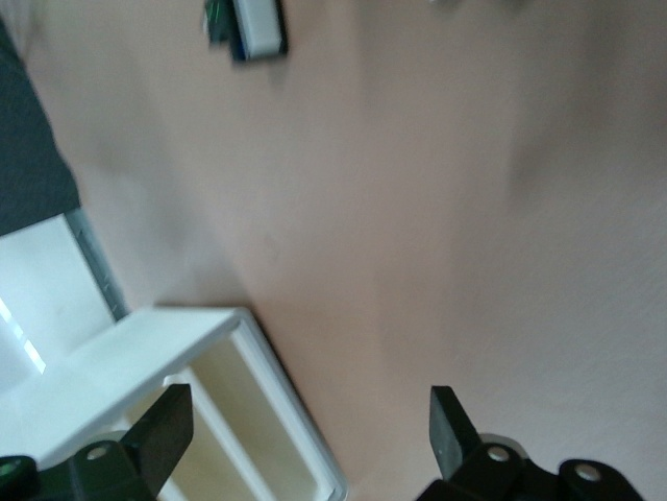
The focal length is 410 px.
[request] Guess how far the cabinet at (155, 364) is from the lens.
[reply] 39.1 cm.
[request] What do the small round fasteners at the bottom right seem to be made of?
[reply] They seem to be made of metal.
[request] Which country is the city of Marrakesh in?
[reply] Morocco
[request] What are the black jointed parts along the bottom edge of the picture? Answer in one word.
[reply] Gripper
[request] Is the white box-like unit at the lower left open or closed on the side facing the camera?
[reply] It is open, with its pale inside showing.
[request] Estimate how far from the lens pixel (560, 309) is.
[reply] 20.4 cm.
